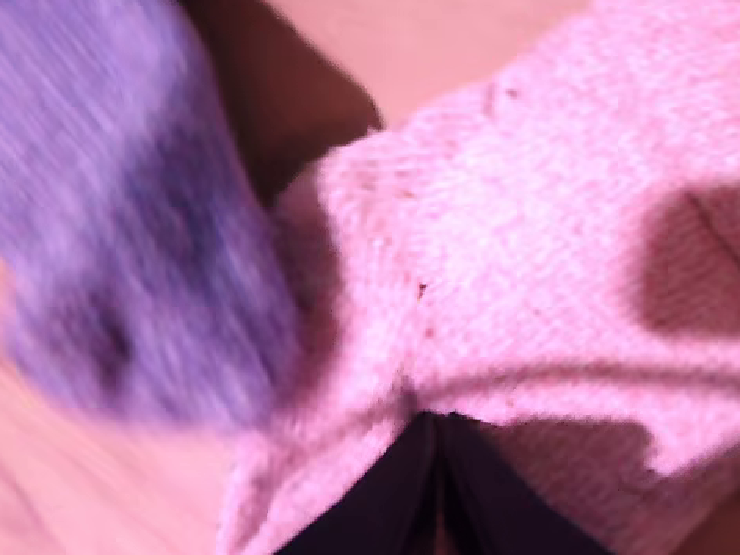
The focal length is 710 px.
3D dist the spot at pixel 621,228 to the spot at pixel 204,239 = 2.8 in
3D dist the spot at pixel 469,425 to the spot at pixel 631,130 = 2.3 in
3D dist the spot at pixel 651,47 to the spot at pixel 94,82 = 4.5 in
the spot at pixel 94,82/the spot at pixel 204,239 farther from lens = the spot at pixel 94,82
